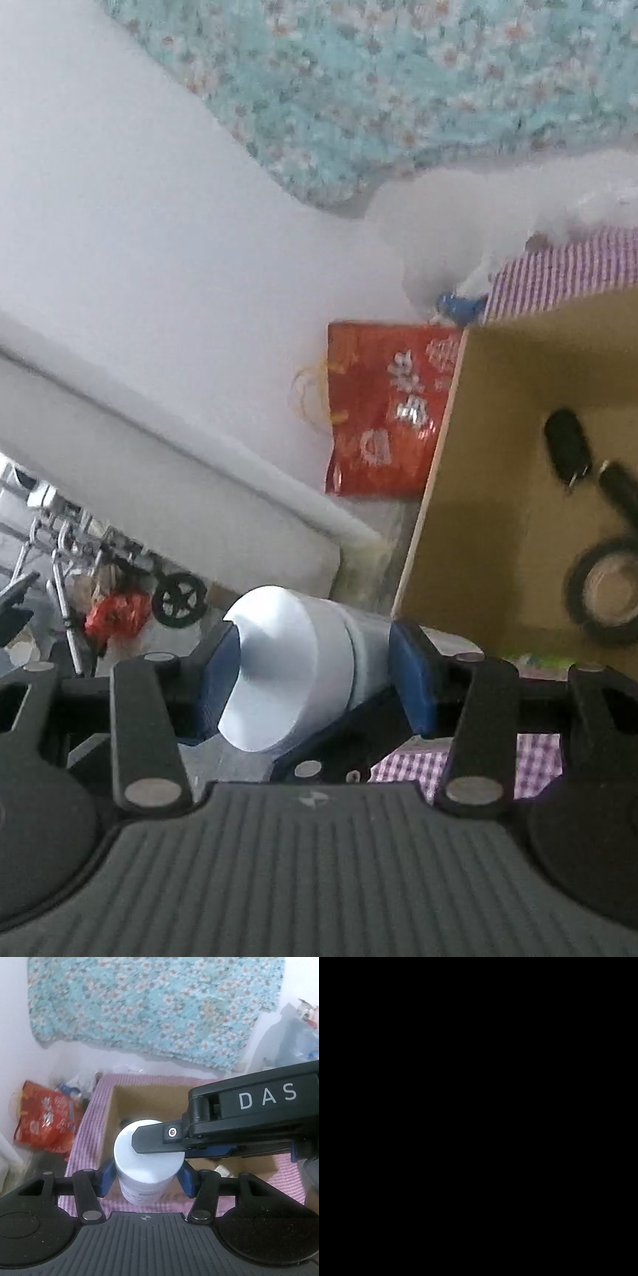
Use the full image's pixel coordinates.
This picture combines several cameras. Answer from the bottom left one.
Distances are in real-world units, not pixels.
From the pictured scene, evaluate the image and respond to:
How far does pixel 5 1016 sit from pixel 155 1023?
73.2cm

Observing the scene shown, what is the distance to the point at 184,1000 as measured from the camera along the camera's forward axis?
754mm

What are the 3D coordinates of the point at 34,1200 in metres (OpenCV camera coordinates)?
(-0.052, 0.036, 0.059)

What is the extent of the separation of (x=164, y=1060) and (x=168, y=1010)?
30.8 cm

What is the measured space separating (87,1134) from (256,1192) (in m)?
0.388

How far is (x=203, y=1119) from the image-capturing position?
0.064 metres

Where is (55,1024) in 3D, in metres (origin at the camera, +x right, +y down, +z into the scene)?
(-0.549, -0.502, 0.787)

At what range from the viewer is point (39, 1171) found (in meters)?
0.771

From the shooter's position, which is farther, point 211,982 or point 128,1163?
point 211,982

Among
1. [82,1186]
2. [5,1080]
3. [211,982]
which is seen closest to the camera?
[82,1186]

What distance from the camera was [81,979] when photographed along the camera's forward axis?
2.052 feet

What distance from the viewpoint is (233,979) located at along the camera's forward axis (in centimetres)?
65.7

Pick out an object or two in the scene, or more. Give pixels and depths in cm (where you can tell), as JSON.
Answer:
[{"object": "pink checked cloth", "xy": [87, 1129], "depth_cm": 41.5}, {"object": "open cardboard box", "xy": [117, 1104]}, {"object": "floral blue cloth", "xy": [146, 1005], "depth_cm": 76.7}, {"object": "red printed bag", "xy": [46, 1118], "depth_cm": 66.0}, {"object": "wide white cap", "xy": [147, 1160], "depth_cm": 11.8}]

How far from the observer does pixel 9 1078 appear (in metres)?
0.615

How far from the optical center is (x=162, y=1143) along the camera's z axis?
4.06 inches

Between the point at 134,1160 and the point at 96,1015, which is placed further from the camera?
the point at 96,1015

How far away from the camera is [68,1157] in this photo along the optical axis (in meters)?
0.798

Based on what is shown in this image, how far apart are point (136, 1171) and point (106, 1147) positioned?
0.187m
